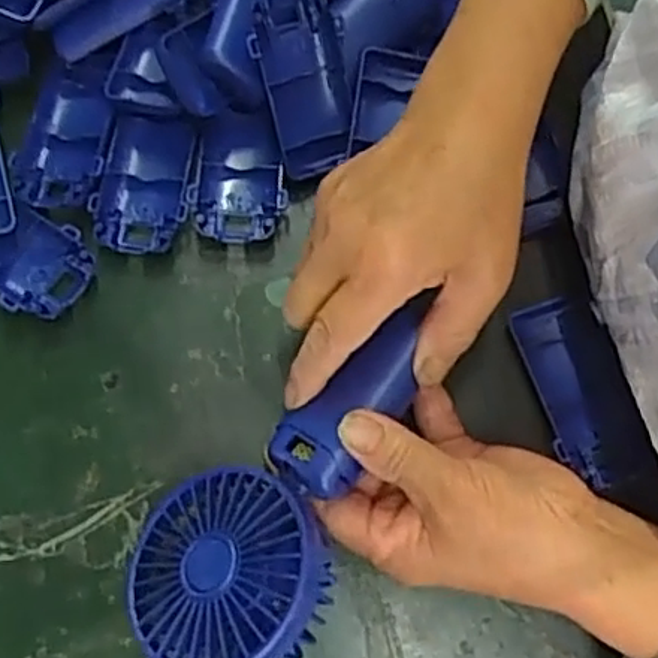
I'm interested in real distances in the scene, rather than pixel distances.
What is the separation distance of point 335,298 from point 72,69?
222 millimetres

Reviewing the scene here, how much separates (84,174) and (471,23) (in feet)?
0.683

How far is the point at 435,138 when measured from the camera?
0.342m

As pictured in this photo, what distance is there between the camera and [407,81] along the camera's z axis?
45.2cm

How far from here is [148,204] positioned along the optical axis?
1.488 ft

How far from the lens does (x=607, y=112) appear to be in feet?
1.114

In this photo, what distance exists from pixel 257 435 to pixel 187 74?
183 millimetres

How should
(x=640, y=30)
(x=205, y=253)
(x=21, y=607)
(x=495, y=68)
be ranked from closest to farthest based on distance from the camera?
(x=640, y=30)
(x=495, y=68)
(x=21, y=607)
(x=205, y=253)

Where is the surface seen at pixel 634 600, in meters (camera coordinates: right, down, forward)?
(0.122, 0.109, 0.345)

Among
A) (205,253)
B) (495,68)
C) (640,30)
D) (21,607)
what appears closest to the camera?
(640,30)

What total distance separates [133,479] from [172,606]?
8.1cm

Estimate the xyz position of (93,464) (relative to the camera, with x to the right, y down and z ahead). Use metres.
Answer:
(-0.115, 0.066, 0.423)

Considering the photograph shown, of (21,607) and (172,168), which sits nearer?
(21,607)

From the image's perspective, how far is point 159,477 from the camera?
1.385 feet

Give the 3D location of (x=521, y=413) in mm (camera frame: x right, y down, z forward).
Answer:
(98, 43, 436)

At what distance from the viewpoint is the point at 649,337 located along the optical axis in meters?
0.346

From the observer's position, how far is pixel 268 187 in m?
0.454

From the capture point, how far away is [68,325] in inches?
17.19

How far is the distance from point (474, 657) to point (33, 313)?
0.269 meters

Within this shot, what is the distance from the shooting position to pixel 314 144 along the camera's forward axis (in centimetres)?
45.1

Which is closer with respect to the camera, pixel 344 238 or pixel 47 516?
pixel 344 238

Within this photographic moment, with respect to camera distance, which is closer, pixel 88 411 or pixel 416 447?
pixel 416 447

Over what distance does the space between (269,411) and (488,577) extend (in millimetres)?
137
